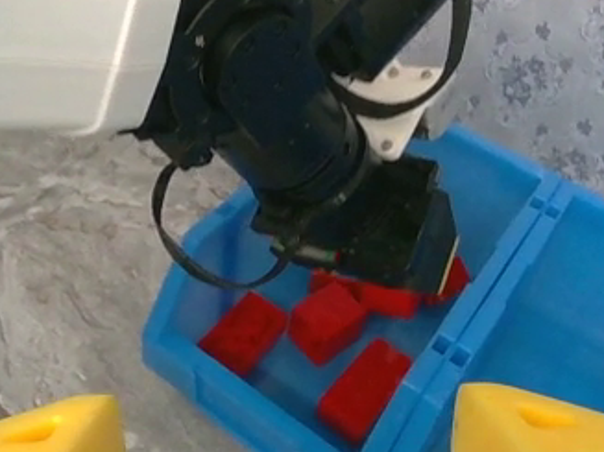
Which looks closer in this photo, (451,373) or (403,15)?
(403,15)

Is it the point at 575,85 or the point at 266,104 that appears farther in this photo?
the point at 575,85

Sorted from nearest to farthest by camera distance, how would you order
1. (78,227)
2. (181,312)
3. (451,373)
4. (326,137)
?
(326,137) → (451,373) → (181,312) → (78,227)

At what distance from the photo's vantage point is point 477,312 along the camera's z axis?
15.35 inches

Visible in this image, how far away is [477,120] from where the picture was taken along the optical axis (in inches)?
24.50

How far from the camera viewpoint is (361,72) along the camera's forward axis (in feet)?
0.971

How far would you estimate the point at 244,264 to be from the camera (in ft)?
1.508

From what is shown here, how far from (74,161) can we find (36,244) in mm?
92

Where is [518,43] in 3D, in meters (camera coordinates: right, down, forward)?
(0.170, -0.144, 0.560)

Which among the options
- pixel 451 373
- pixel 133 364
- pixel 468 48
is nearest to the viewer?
pixel 451 373

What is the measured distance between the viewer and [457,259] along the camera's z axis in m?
0.517

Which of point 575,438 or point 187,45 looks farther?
point 187,45

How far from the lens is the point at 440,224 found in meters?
0.366

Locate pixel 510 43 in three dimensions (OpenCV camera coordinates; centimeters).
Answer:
(16.5, -14.5, 56.3)

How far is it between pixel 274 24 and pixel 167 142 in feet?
0.172

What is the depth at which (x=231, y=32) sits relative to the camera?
0.215 m

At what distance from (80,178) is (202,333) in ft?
0.646

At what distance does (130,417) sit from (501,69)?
38.5 centimetres

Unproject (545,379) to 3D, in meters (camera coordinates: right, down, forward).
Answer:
(0.163, 0.102, 0.501)

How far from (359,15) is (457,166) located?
245 millimetres

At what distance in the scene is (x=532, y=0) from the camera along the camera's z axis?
533 mm

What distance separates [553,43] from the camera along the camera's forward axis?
54.5cm

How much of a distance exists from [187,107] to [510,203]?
320mm
